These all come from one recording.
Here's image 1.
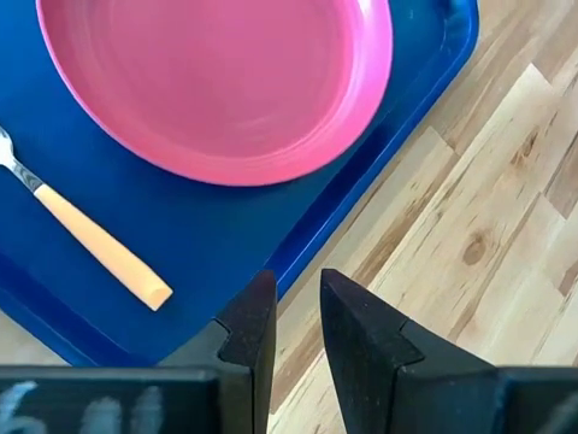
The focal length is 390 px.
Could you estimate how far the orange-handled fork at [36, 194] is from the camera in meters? ~0.242m
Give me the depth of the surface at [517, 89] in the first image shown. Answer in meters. ~0.408m
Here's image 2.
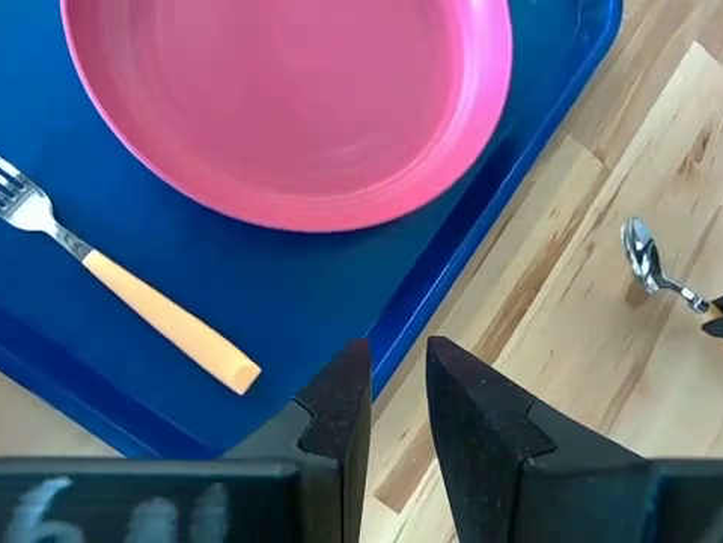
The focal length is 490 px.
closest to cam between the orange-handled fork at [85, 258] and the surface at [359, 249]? The orange-handled fork at [85, 258]
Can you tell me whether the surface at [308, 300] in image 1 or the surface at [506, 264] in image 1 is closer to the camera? The surface at [308, 300] in image 1
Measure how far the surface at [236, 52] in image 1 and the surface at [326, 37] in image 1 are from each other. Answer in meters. ~0.079m
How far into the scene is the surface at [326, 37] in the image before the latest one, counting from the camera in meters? ~0.323m
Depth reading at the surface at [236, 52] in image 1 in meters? ~0.297m
